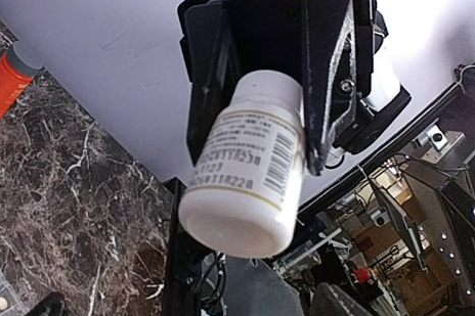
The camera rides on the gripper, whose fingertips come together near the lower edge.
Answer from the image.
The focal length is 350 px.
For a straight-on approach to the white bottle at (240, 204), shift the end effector 1.1 cm right and 3.4 cm up.
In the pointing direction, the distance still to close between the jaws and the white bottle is 0.8 cm.
